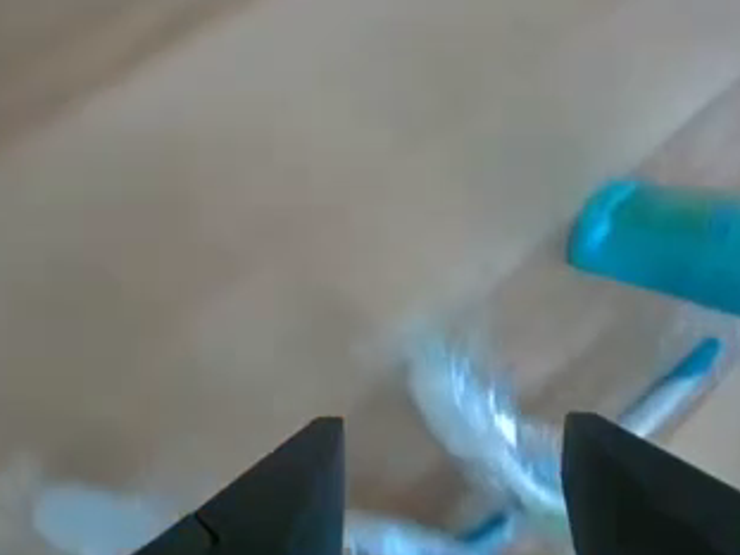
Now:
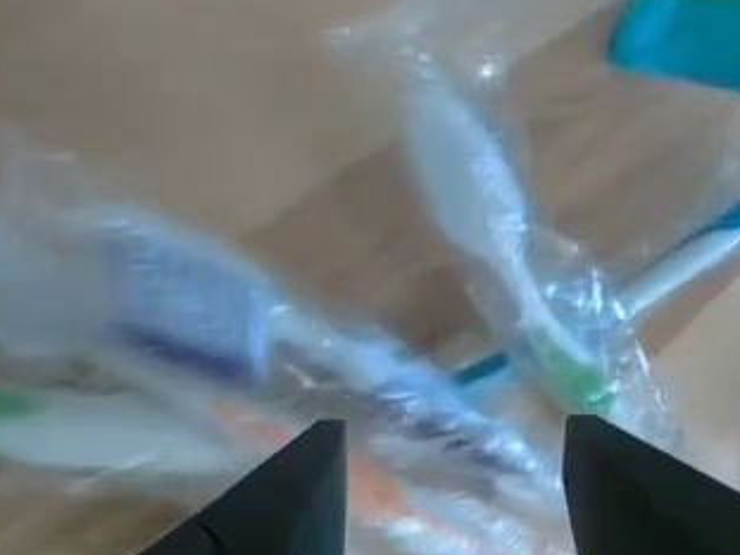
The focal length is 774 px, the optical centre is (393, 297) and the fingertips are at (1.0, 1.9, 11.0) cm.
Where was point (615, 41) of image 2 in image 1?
[571, 247]
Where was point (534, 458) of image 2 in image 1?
out of view
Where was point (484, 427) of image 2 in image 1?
out of view
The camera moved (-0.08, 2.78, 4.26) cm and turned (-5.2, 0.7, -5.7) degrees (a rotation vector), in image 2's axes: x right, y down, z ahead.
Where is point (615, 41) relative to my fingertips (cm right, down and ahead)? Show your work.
Match in image 1: (571, 247)
Lens distortion: small
With the camera's turn undone = (571, 247) rotated by (5.2, -0.7, 5.7) degrees = (570, 194)
Disparity in y = 194 - 41 = 153 px
Pixels from centre = 194 - 297 = -103 px
Depth = (focal length * move down - pixels from centre * move ahead) / disparity = (774 * 2.78 - (-103) * 4.26) / 153 = (2151.72 - (-438.78)) / 153 = 2590.5 / 153 = 16.9 cm
Right of the camera = (x - centre x) * depth / focal length = (615 - 393) * 16.9 / 774 = 4.8 cm
Down from the camera = (y - centre y) * depth / focal length = (41 - 297) * 16.9 / 774 = -5.6 cm
From the fingertips = (right, down, depth) - fingertips = (4.8, -5.6, 16.9) - (1.0, 1.9, 11.0) = (3.8, -7.5, 5.9) cm
Between the fingers? no
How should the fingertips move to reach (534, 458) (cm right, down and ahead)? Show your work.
Match in image 1: out of view, so can't triangulate
Estimated depth ~ 20.2 cm
Right of the camera = (x - centre x) * depth / focal length = (534 - 393) * 20.2 / 774 = 3.7 cm
Down from the camera = (y - centre y) * depth / focal length = (458 - 297) * 20.2 / 774 = 4.2 cm
From the fingertips = (right, down, depth) - fingertips = (3.7, 4.2, 20.2) - (1.0, 1.9, 11.0) = (2.7, 2.3, 9.2) cm
Between the fingers? no
